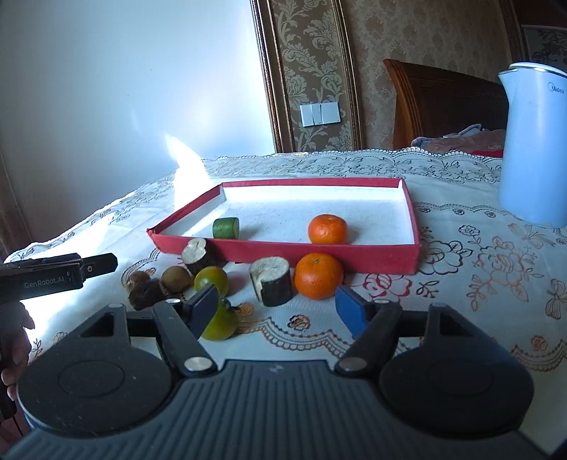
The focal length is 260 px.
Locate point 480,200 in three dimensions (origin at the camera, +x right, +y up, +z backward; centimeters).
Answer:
(32.2, 3.7, -32.2)

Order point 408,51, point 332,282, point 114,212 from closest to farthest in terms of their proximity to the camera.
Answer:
point 332,282, point 114,212, point 408,51

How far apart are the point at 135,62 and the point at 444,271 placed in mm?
1125

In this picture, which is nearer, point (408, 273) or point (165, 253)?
point (408, 273)

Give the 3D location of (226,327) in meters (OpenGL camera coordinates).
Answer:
(-0.037, -0.078, -0.187)

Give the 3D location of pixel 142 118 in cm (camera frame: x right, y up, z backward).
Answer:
(-51.6, 41.3, -87.0)

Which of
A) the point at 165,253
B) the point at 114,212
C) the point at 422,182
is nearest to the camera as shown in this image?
the point at 165,253

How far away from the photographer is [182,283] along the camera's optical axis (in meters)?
0.25

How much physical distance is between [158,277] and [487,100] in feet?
7.02

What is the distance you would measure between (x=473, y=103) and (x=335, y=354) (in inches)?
72.55

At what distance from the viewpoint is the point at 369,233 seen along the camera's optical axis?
0.30 meters

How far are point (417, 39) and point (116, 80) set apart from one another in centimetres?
151.4

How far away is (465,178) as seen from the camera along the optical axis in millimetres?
417

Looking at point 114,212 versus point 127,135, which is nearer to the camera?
point 114,212

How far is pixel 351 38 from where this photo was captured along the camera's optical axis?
3.051 ft

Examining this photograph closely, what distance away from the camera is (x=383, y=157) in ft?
1.93

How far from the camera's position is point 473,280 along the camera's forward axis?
0.628ft

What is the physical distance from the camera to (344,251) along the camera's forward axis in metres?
0.23

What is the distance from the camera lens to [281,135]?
981mm

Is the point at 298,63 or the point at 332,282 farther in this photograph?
the point at 298,63

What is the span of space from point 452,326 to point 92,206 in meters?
1.20

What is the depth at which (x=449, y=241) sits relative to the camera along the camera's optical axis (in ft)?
0.83

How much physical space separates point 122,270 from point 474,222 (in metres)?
0.47
